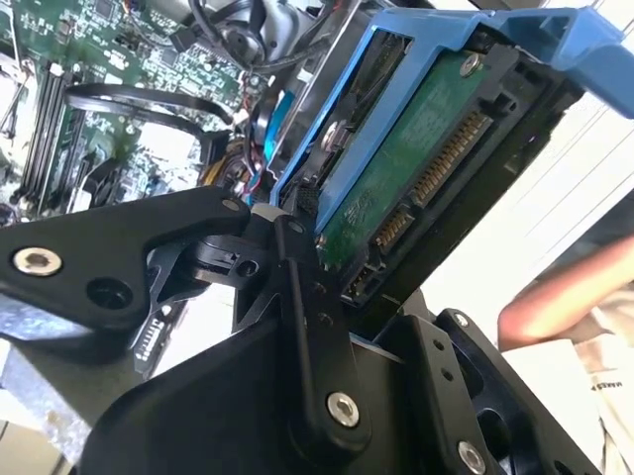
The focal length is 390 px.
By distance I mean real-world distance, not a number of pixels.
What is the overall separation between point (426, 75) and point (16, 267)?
0.11 meters

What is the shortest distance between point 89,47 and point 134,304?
0.35m

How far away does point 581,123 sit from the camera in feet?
1.25

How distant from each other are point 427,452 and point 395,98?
0.10 meters

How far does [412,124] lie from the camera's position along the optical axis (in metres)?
0.11

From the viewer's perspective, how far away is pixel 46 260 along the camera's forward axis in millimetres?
64

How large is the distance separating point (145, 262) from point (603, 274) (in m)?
0.67

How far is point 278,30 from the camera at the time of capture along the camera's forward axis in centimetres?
33.4

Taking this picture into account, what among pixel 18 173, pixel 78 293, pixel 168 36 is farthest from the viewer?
pixel 18 173

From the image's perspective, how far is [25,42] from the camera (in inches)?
12.86

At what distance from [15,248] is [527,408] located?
10.9cm

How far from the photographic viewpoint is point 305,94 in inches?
9.07

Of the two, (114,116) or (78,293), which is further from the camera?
(114,116)

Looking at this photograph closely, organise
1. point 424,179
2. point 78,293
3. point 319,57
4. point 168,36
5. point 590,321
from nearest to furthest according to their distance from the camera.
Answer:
1. point 78,293
2. point 424,179
3. point 319,57
4. point 168,36
5. point 590,321

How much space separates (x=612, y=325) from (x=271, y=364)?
0.69m

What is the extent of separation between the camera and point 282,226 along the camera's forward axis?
0.11 metres

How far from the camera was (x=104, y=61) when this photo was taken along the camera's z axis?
1.100 ft

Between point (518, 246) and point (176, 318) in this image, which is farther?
point (518, 246)

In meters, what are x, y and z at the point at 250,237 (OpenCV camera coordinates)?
(-0.018, 0.000, 0.107)

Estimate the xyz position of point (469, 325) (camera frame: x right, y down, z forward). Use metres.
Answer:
(0.046, 0.026, 0.116)

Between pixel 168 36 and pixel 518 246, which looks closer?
pixel 168 36

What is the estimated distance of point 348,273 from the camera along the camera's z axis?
0.11 m

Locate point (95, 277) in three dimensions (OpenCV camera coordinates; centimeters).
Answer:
(-3.7, 0.7, 6.6)
